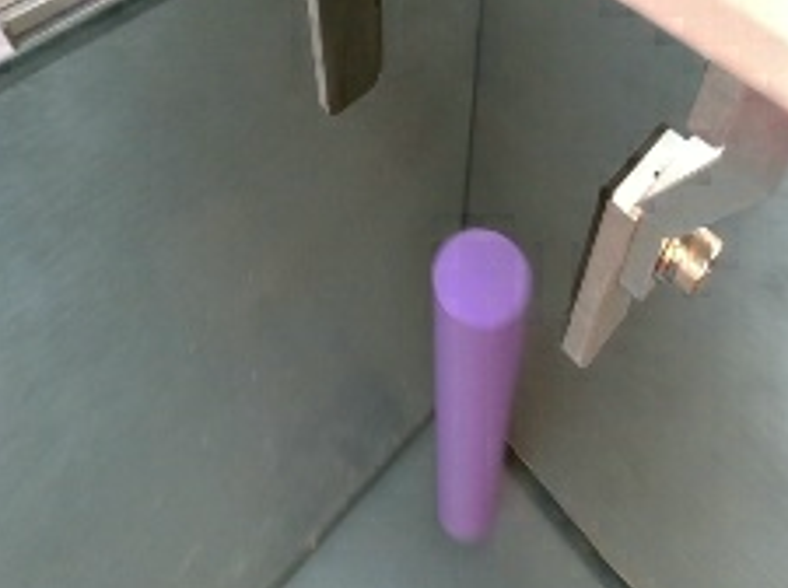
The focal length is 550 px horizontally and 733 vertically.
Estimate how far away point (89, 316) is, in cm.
23.5
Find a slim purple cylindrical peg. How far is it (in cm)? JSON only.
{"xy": [481, 285], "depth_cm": 18.3}
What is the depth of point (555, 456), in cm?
29.3
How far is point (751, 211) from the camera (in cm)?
24.9
